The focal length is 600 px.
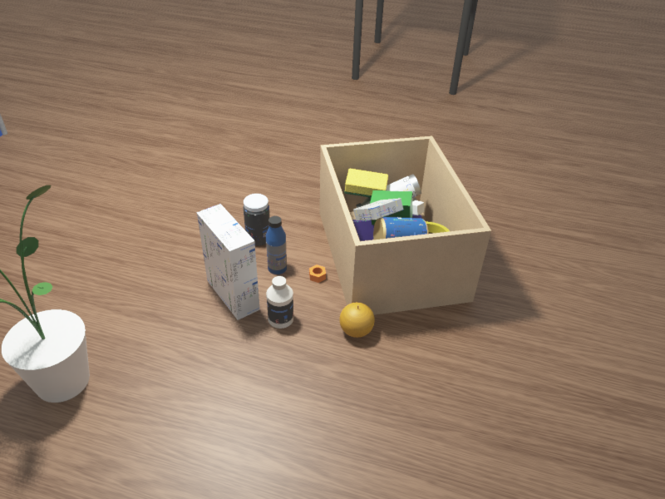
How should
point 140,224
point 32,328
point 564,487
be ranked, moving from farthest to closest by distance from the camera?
point 140,224
point 32,328
point 564,487

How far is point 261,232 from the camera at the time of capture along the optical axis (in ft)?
5.010

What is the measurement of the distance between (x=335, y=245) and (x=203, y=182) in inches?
20.67

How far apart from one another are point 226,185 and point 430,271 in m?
0.724

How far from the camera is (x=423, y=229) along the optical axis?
4.458 ft

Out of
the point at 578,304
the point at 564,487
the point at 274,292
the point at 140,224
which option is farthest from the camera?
the point at 140,224

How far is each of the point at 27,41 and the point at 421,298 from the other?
210.7 cm

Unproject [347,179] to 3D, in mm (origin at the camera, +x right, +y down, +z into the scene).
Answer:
(39, -179, 1524)

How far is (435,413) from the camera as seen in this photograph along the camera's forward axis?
119.1 centimetres

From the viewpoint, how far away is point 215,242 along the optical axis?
1284 millimetres

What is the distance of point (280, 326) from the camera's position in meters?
1.346

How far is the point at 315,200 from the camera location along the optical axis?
1717 millimetres

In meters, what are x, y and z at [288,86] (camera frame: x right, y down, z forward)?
(-0.165, -0.614, 2.256)

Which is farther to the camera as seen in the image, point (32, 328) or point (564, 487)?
point (32, 328)

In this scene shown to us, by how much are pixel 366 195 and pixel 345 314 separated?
1.193 ft

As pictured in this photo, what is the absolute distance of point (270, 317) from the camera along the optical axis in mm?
1338

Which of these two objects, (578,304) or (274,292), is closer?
(274,292)

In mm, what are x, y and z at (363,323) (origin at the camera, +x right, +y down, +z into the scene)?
(67, 161, 1291)

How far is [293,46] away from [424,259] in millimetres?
1572

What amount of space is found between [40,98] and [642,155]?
2079 mm

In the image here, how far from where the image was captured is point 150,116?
2.062 meters

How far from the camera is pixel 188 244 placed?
5.118ft
